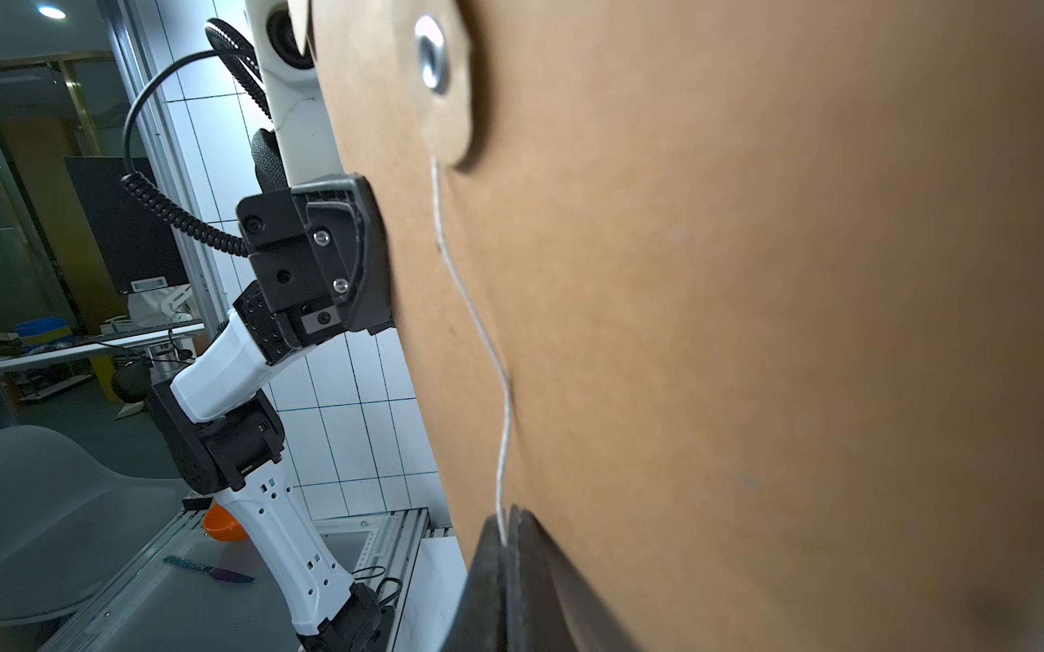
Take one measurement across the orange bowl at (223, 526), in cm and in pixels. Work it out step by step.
True size ≈ 8.4 cm
Edges: (207, 512), (236, 540)
Size in pixels = √((236 − 207)² + (540 − 512)²) = 40 px
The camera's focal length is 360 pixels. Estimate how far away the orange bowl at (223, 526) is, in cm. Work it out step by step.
Distance = focal length × true size / size in pixels = 360 × 8.4 / 40 = 75.6 cm
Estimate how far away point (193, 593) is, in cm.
65.9
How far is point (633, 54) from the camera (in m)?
0.04
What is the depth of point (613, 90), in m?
0.04
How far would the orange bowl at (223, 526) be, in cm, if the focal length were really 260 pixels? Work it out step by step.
Distance = focal length × true size / size in pixels = 260 × 8.4 / 40 = 54.6 cm
